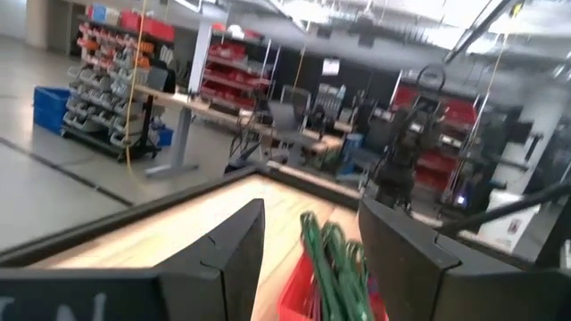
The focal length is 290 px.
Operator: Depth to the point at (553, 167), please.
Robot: It's about 3.50m away.
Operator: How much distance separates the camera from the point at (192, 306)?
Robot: It's roughly 0.04m from the lens.
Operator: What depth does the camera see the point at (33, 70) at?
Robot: Somewhere near 4.60m.
